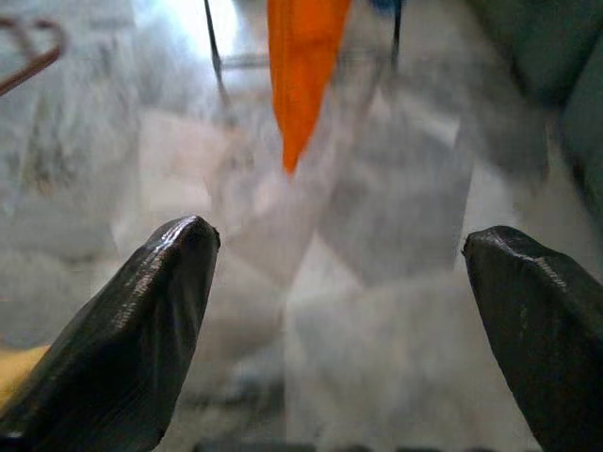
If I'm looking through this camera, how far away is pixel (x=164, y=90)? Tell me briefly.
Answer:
About 46.4 inches.
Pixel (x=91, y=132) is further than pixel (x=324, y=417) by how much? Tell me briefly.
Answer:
15.8 inches more distance.
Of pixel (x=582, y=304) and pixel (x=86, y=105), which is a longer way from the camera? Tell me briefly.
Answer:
Pixel (x=86, y=105) is the more distant one.
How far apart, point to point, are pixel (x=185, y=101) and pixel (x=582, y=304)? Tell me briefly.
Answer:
I'd say 47.9 inches.
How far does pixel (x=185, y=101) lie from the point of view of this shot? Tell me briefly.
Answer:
It's roughly 45.1 inches from the lens.
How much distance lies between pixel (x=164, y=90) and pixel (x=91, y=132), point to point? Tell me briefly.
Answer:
Approximately 9.8 inches.
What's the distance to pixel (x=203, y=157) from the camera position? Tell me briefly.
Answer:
Around 39.9 inches.
